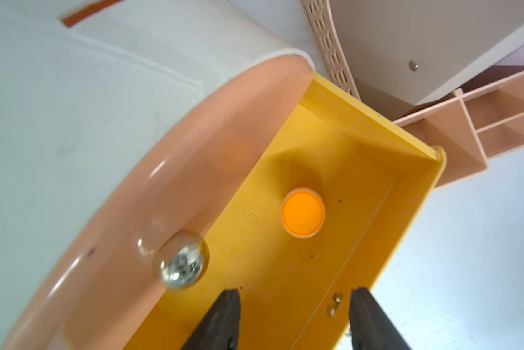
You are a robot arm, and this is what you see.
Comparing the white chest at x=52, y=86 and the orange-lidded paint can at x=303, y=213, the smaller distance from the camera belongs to the white chest.
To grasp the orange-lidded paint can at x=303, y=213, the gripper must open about 3 centimeters.
